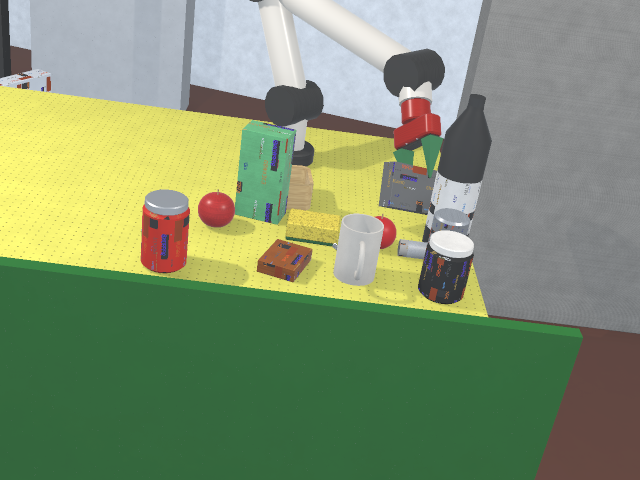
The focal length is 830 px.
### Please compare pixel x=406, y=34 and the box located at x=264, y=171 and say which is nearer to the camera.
That's the box located at x=264, y=171.

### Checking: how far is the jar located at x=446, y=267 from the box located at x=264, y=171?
Straight line: 0.41 m.

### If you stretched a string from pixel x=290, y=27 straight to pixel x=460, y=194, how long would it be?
It comes to 0.57 m.

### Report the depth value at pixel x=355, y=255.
1.45 m from the camera.

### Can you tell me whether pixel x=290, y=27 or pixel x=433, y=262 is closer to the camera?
Closer: pixel x=433, y=262

